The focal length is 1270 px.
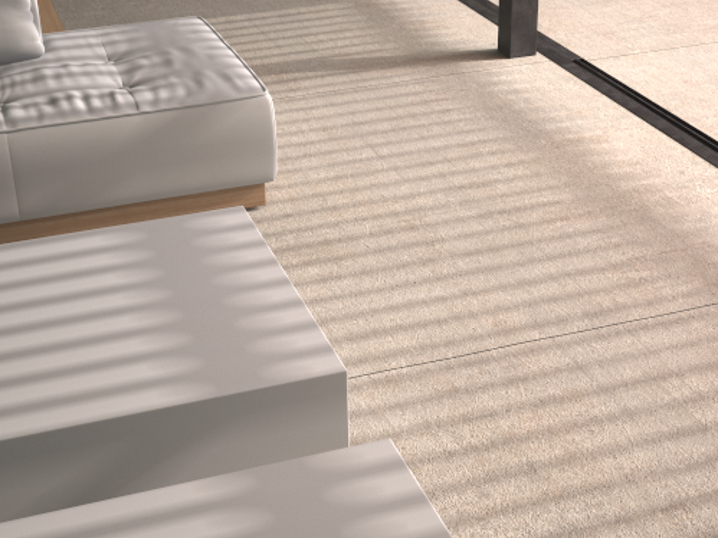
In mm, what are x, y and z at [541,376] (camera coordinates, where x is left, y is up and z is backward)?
(-448, -263, -3131)

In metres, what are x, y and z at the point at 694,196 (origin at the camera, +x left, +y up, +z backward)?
(-1.06, 0.23, -4.04)

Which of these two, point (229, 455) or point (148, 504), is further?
point (229, 455)

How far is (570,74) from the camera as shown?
5.10 metres

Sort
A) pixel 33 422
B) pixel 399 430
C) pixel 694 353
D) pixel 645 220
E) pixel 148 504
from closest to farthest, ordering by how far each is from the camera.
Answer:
pixel 148 504, pixel 33 422, pixel 399 430, pixel 694 353, pixel 645 220

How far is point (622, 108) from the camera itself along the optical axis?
15.6 feet

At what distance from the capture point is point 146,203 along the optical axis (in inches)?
153

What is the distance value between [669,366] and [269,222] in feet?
4.47

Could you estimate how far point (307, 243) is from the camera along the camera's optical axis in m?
3.80

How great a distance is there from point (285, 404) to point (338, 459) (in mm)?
300

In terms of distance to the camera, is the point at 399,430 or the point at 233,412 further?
the point at 399,430

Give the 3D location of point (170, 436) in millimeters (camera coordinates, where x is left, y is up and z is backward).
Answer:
(391, -347, -2633)

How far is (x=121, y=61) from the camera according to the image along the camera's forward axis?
416 centimetres

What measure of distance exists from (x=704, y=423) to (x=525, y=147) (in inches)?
66.8

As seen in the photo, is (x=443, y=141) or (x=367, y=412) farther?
(x=443, y=141)

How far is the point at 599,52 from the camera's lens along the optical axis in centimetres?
540

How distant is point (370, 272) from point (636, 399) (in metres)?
0.92

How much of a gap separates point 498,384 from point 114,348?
3.06ft

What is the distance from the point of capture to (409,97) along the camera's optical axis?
193 inches

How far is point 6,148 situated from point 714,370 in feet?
6.67

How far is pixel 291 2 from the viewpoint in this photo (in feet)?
20.1

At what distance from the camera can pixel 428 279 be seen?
3.59 meters

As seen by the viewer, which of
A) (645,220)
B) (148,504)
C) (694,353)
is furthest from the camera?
(645,220)
